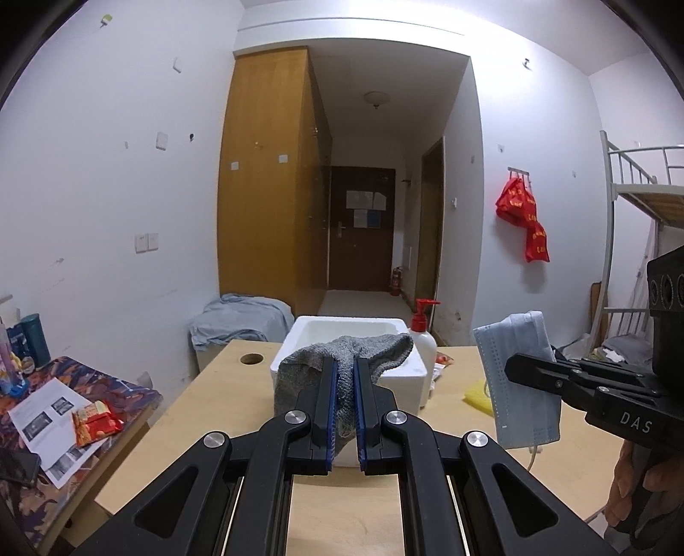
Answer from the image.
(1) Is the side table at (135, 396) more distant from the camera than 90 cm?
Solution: Nope
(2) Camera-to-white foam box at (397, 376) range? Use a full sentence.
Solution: In camera coordinates, the white foam box at (397, 376) has a depth of 26.6 cm.
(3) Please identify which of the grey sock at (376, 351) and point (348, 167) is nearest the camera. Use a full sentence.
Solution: Of the grey sock at (376, 351) and point (348, 167), the one in front from the camera's view is the grey sock at (376, 351).
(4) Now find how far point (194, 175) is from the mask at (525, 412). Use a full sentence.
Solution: The real-world distance between the mask at (525, 412) and point (194, 175) is approximately 177.0 cm.
